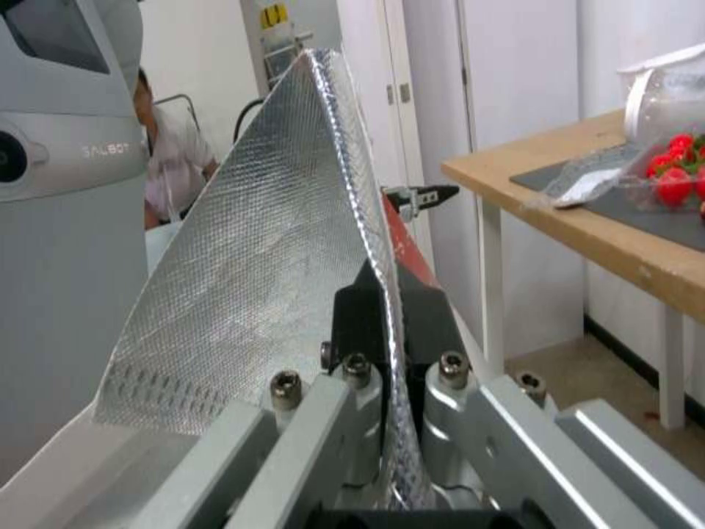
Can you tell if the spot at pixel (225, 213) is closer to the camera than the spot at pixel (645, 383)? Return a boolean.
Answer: True
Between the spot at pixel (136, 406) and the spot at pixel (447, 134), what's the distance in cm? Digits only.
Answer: 121.2
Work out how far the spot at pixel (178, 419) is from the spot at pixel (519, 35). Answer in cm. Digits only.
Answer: 135.3
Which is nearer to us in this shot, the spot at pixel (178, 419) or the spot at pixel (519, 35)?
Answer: spot at pixel (178, 419)
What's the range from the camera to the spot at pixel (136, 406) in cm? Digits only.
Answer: 18.2
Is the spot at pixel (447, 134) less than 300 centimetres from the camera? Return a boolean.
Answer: True
